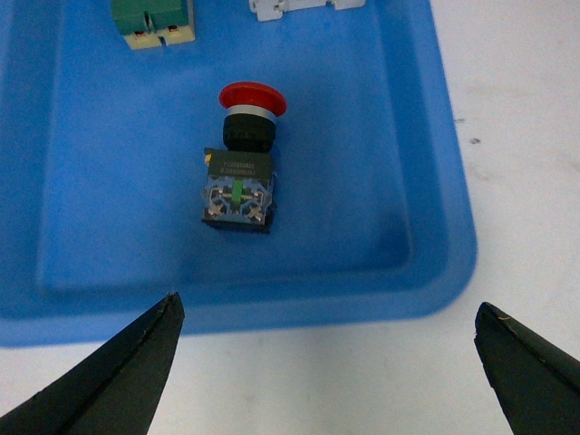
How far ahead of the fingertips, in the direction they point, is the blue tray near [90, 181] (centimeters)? 12.3cm.
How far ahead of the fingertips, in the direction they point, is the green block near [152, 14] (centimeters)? 16.1cm.
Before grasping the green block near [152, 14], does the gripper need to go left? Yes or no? Yes.
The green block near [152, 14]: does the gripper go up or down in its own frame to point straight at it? Up.
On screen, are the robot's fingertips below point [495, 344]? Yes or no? No.
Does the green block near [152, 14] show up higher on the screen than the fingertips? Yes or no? Yes.
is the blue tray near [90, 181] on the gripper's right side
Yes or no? No.
